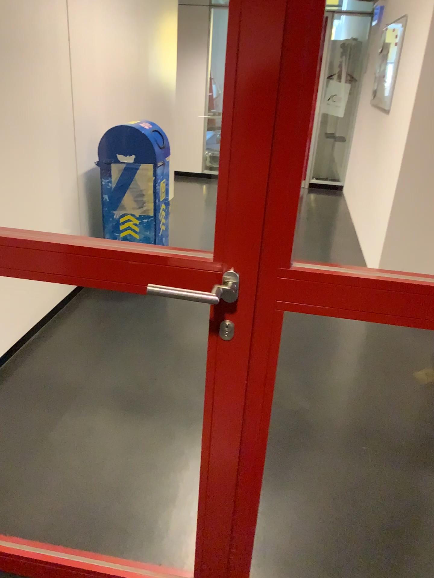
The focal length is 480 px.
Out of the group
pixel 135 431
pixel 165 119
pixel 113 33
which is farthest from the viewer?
pixel 165 119

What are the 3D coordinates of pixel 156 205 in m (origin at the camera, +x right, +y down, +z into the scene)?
(-0.40, -0.53, 3.14)

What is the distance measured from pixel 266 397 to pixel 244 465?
197 millimetres

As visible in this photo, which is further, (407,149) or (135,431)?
(407,149)

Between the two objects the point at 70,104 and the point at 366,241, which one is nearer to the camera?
the point at 70,104

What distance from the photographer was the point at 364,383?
2.50 m

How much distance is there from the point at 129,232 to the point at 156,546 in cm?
205

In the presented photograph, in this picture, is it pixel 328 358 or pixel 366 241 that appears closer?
pixel 328 358

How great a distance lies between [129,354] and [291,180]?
1.95 meters

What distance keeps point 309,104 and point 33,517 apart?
1.59 metres

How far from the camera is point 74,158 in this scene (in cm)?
295

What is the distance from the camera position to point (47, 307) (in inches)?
107

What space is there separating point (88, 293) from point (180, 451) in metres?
1.61

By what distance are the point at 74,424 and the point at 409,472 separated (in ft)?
4.64

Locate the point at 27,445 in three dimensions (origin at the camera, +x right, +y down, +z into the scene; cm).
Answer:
(-78, 64, 196)

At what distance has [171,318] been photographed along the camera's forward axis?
305cm

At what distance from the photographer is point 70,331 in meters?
2.78

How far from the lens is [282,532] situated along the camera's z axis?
5.44ft

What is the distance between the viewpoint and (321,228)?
6.86 feet

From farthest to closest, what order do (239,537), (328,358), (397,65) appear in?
1. (397,65)
2. (328,358)
3. (239,537)

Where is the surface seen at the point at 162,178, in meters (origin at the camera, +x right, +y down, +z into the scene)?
(-0.35, -0.70, 3.09)

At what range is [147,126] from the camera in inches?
124

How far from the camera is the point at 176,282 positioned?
0.97 metres
